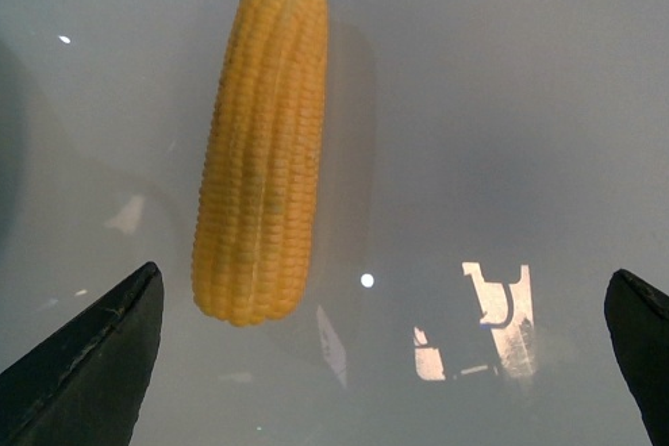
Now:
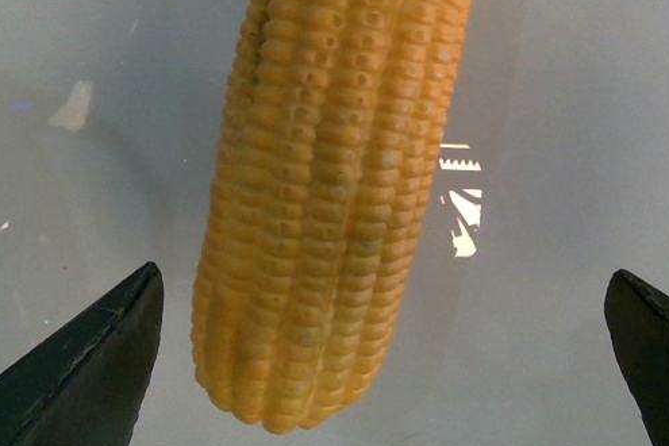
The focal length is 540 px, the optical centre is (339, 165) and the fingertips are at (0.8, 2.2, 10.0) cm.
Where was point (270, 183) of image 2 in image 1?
[224, 180]
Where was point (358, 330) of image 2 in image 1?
[276, 259]
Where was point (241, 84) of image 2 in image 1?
[212, 138]
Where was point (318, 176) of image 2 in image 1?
[245, 173]
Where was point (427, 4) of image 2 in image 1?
[291, 90]
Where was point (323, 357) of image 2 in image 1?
[256, 272]
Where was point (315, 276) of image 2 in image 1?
[247, 225]
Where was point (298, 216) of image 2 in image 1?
[237, 195]
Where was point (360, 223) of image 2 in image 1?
[268, 196]
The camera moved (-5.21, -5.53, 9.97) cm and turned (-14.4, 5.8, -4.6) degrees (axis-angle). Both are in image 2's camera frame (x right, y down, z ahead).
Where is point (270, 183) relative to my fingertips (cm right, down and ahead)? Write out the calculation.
In image 1: (224, 180)
Lens distortion: small
Corrected for the turn = (224, 180) rotated by (14.4, -5.8, 4.6) degrees = (166, 28)
Shift in y = 28 - 183 = -155 px
Pixels from centre = 28 - 165 = -137 px
Depth = (focal length · move down - pixels from centre · move ahead) / shift = (540 · (-5.53) - (-137) · 9.97) / (-155) = (-2986.2 - (-1365.89)) / (-155) = -1620.31 / (-155) = 10.5 cm
Right of the camera = (x - centre x) · depth / focal length = (270 - 339) · 10.5 / 540 = -1.3 cm
Down from the camera = (y - centre y) · depth / focal length = (183 - 165) · 10.5 / 540 = 0.3 cm
Offset = (right, down, depth) - fingertips = (-1.3, 0.3, 10.5) - (0.8, 2.2, 10.0) = (-2.1, -1.9, 0.5) cm
Would the fingertips close on that exact spot? maybe
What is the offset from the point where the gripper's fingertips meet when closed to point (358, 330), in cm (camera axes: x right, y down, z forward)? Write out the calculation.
In image 1: (276, 259)
Lens distortion: small
Corrected for the turn = (276, 259) rotated by (14.4, -5.8, 4.6) degrees = (219, 115)
Shift in y = 115 - 330 = -215 px
Pixels from centre = 115 - 165 = -50 px
Depth = (focal length · move down - pixels from centre · move ahead) / shift = (540 · (-5.53) - (-50) · 9.97) / (-215) = (-2986.2 - (-498.5)) / (-215) = -2487.7 / (-215) = 11.6 cm
Right of the camera = (x - centre x) · depth / focal length = (358 - 339) · 11.6 / 540 = 0.4 cm
Down from the camera = (y - centre y) · depth / focal length = (330 - 165) · 11.6 / 540 = 3.5 cm
Offset = (right, down, depth) - fingertips = (0.4, 3.5, 11.6) - (0.8, 2.2, 10.0) = (-0.4, 1.3, 1.6) cm
Would the fingertips close on that exact spot? no
